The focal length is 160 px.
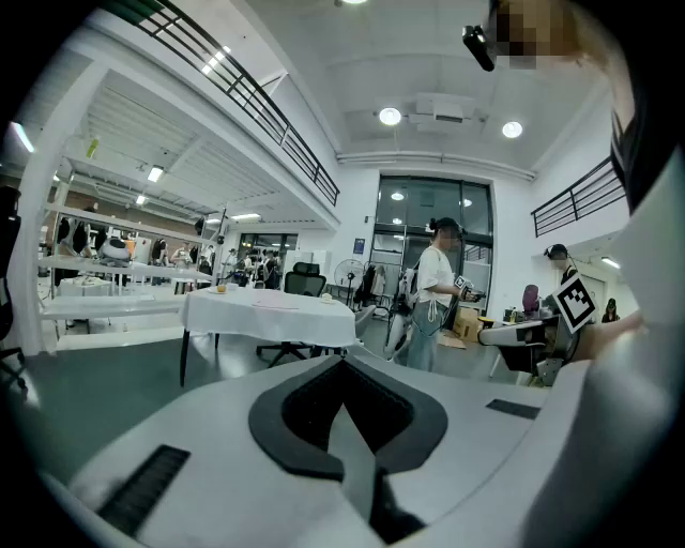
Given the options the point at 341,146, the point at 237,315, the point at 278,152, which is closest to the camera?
the point at 237,315

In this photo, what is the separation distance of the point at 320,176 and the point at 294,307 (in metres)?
4.01

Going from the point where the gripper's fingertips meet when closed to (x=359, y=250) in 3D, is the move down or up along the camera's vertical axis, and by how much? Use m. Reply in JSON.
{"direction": "up", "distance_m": 0.748}

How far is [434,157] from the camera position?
3.81 metres

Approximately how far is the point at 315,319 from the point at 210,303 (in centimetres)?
68.5

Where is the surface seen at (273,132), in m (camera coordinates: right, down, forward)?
(-1.226, -2.536, 2.181)

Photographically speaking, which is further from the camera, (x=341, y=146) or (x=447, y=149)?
(x=341, y=146)

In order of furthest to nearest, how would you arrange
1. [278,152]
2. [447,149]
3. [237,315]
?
[447,149], [278,152], [237,315]

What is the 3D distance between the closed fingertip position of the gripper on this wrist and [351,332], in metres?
1.01

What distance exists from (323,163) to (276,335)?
15.389 feet

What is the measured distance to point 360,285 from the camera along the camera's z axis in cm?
450.3

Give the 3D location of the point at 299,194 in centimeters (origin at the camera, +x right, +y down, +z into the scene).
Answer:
(-86.1, -159.7, 295.6)

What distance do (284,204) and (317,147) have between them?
1.79 meters

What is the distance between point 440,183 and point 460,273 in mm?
2970

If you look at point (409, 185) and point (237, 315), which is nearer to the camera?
point (237, 315)

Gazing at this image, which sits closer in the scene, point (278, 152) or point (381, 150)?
point (278, 152)

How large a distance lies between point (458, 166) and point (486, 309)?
14.538 feet

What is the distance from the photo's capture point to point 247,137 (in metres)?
1.61

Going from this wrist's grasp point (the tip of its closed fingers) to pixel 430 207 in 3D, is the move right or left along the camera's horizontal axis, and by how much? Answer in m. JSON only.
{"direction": "right", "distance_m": 2.727}

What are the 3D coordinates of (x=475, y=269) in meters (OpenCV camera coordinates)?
(3.908, -0.154, 3.944)

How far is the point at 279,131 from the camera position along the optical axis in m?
2.30

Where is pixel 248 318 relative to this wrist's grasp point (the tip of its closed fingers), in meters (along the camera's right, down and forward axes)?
(-0.585, 0.218, 0.785)

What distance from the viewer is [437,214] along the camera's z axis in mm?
4353

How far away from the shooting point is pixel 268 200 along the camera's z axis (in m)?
3.47

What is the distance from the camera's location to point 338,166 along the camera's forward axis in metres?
4.92

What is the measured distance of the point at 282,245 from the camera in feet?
17.80

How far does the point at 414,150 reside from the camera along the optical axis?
3898 millimetres
